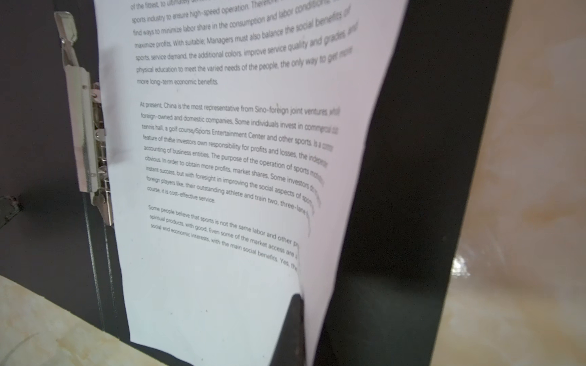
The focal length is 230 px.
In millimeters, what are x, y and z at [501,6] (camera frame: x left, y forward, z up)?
(-73, 76, 58)

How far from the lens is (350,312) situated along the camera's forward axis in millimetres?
122

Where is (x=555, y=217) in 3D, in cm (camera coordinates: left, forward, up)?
(-10.0, 8.3, -1.2)

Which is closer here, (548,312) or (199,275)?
(548,312)

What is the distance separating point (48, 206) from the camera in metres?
0.201

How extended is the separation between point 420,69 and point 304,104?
48mm

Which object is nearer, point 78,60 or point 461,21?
point 461,21

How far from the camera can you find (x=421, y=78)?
87 mm

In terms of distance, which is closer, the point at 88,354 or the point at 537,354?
the point at 537,354

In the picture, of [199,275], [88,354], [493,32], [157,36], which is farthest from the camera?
[88,354]

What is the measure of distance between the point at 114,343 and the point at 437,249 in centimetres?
27.3

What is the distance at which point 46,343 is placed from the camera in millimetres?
276

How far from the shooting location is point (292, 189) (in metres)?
0.115

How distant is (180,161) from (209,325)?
0.104 m

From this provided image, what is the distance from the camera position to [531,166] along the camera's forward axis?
8.3 cm

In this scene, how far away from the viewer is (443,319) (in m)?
0.106

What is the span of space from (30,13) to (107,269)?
6.96 inches

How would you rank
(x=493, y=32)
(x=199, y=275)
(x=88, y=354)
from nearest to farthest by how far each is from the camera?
(x=493, y=32) < (x=199, y=275) < (x=88, y=354)

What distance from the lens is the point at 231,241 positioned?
13.6 centimetres

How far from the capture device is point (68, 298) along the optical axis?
0.749 feet

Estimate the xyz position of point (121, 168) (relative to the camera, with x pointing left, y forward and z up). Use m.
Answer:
(0.115, 0.158, 0.009)

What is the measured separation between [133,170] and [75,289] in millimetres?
150

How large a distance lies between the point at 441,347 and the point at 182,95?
179 mm
